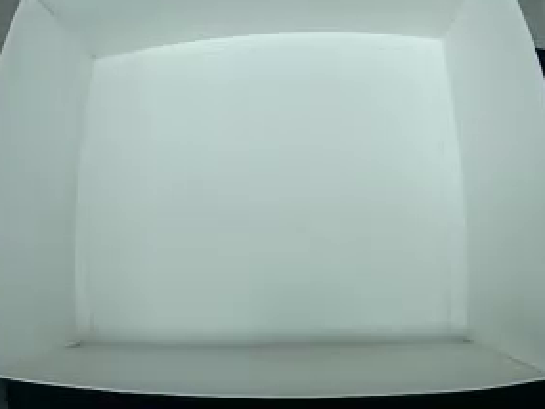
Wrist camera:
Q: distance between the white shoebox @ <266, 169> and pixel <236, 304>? around 12.1 cm
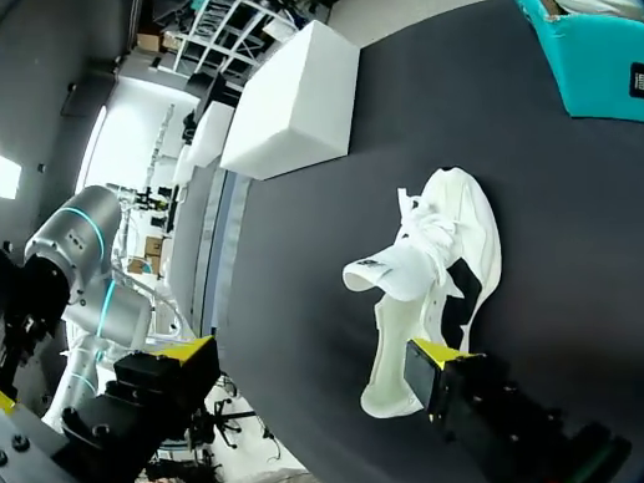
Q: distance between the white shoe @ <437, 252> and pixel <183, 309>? around 165.9 cm
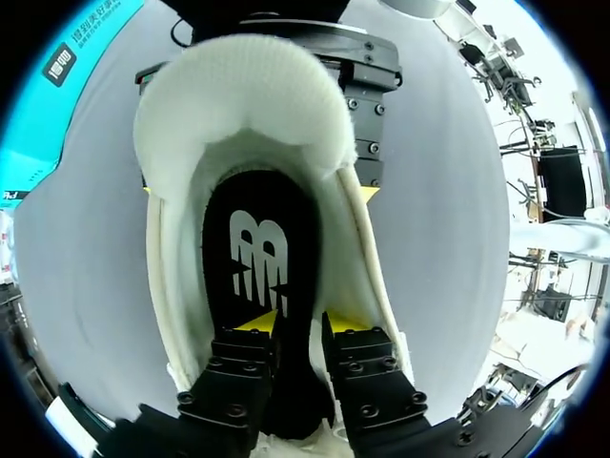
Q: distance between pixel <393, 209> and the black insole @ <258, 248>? around 12.1 cm
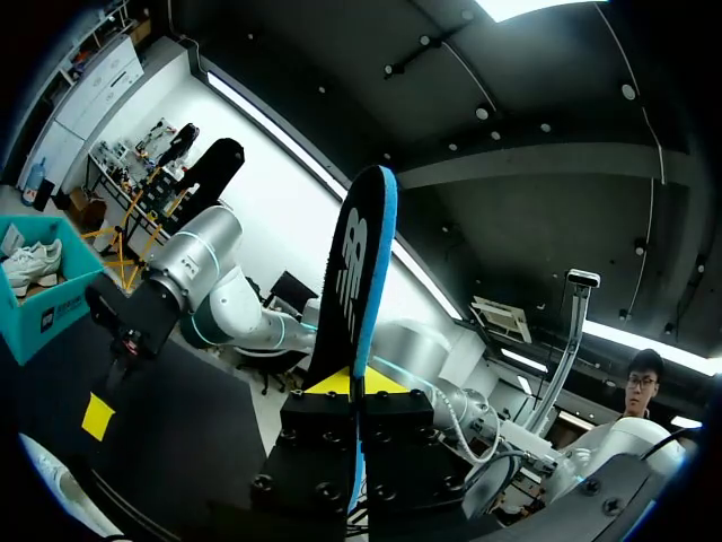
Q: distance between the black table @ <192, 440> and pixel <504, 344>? around 541.2 cm
